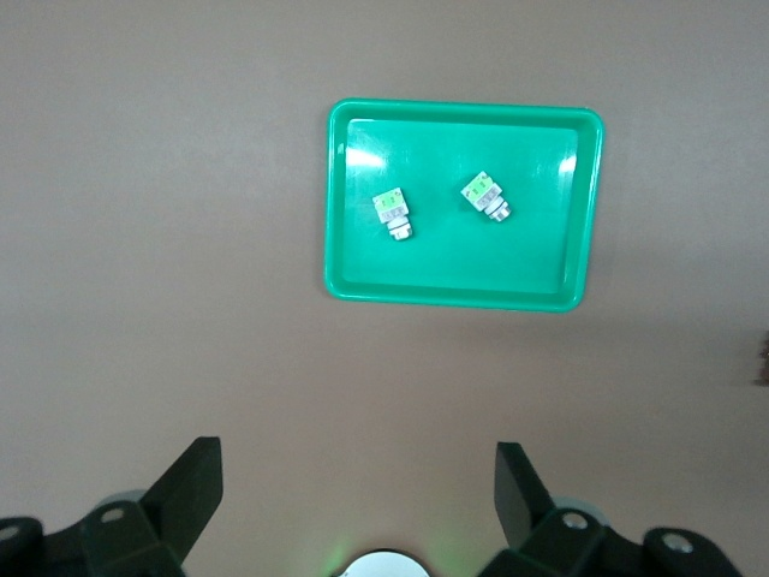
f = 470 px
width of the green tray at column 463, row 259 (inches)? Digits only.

13

